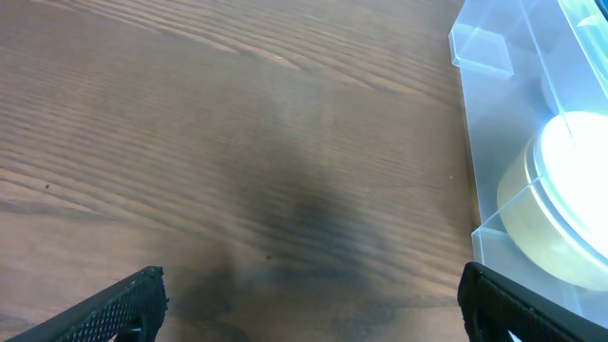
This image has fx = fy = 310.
[request] By how much should the gripper move forward to bring its tips level with the white bowl at (x=570, y=191)? Roughly is fine. Don't use digits.
[reply] Eight centimetres.
[request] Should the end effector go left or right so it's aligned with the white bowl at (x=570, y=191)?
[reply] Right.
